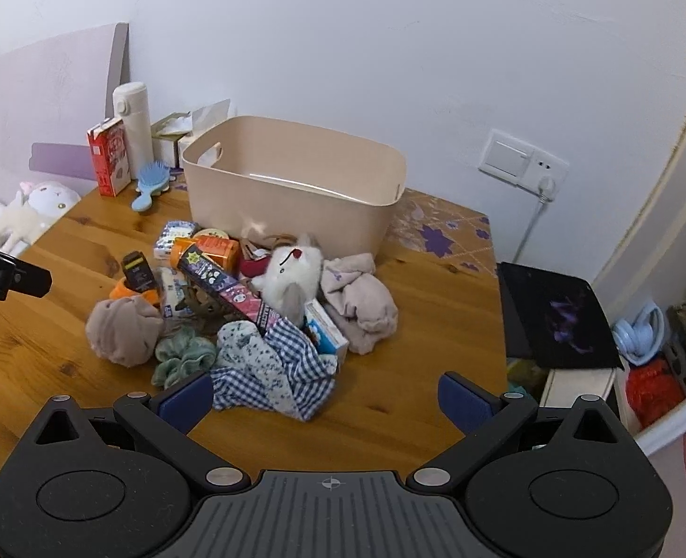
1. Work out how far point x=528, y=161 is from the camera's viewpoint.
1) 28.4 centimetres
2) 56.8 centimetres
2) 56.8 centimetres
2. Of the two, point x=426, y=36 and point x=182, y=256, which is closest to the camera?
1) point x=426, y=36
2) point x=182, y=256
2) point x=182, y=256
3. Please determine how far apart point x=457, y=361 and point x=426, y=36 are.
1) 14.1 centimetres
2) 51.3 centimetres
3) 21.7 centimetres
4) 33.4 centimetres
2) 51.3 centimetres
4. Along the viewing direction, how far away is point x=394, y=231?
1) 56.1 centimetres
2) 110.4 centimetres
1) 56.1 centimetres
5. I want to know how far point x=394, y=231 is from point x=528, y=161.
1) 7.9 centimetres
2) 4.1 centimetres
3) 15.5 centimetres
4) 30.1 centimetres
4) 30.1 centimetres
6. Estimate the distance between the camera and point x=378, y=351.
1) 27.5 centimetres
2) 19.1 centimetres
3) 56.9 centimetres
4) 39.6 centimetres
4) 39.6 centimetres
